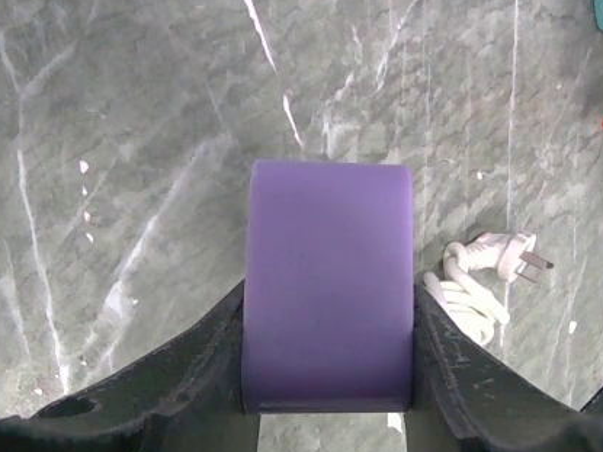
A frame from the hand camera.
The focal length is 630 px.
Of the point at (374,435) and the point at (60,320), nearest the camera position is the point at (60,320).
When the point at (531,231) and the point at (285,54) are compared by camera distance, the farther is the point at (531,231).
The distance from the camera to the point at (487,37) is 383 mm.
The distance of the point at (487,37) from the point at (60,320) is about 290 mm.
